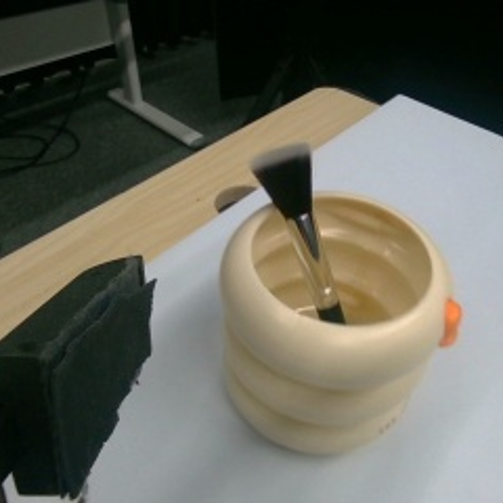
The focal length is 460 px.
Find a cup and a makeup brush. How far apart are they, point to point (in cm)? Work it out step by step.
Cup: pixel (321, 378), depth ≈ 17.5 cm
Makeup brush: pixel (281, 166), depth ≈ 19.4 cm
Offset across the image ≈ 8.6 cm
Depth offset = 19.4 - 17.5 = 1.9 cm
Straight-line distance = √(offset across the image² + depth offset²) = √(8.6² + 1.9²) = 8.8 cm
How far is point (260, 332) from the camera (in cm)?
17.6
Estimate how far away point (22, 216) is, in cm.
132.8
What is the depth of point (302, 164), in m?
0.19
